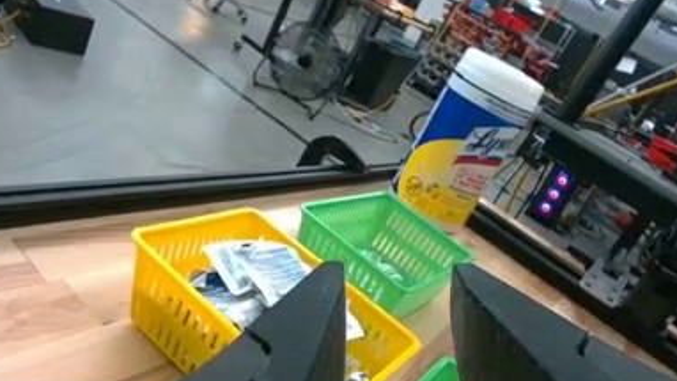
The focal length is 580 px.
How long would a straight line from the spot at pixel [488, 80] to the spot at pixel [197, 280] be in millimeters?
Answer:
452
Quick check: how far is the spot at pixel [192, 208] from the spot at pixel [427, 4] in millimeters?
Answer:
4696
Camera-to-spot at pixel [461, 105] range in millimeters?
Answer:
685
